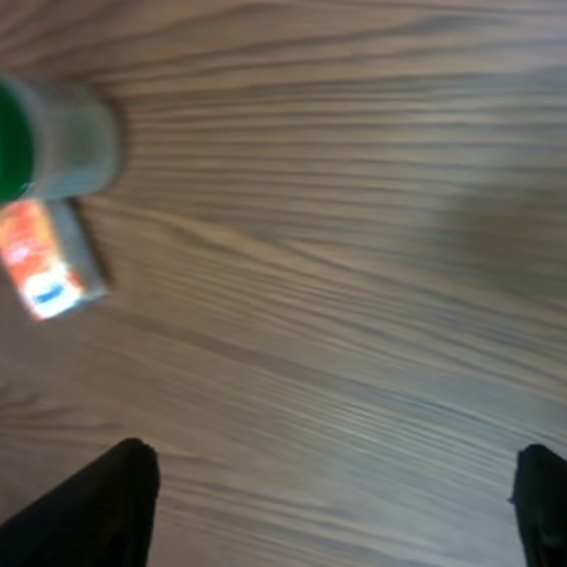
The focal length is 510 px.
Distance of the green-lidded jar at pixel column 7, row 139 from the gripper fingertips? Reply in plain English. The straight-line distance between the gripper tips and the green-lidded jar at pixel column 7, row 139 is 0.237m.
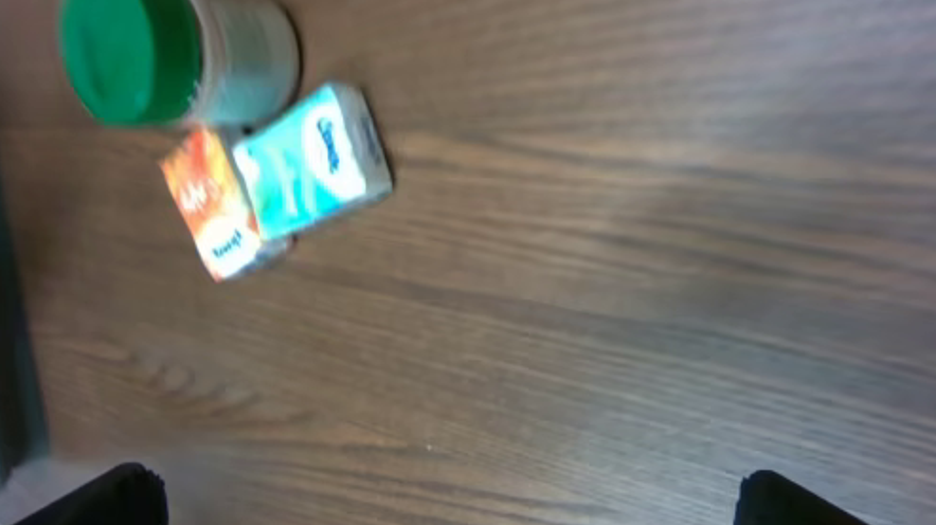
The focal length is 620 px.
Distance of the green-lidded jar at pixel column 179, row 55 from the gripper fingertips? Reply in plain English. The straight-line distance between the gripper tips and the green-lidded jar at pixel column 179, row 55 is 0.231m.
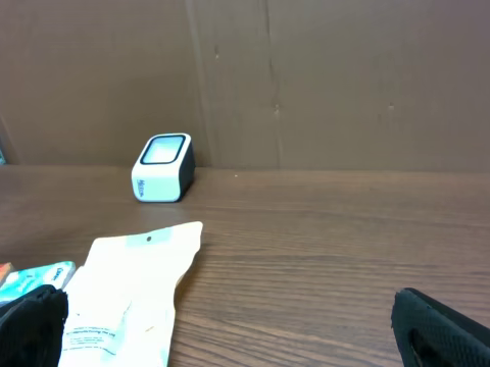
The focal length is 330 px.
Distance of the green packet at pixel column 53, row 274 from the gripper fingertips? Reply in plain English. The straight-line distance between the gripper tips and the green packet at pixel column 53, row 274 is 0.365m.
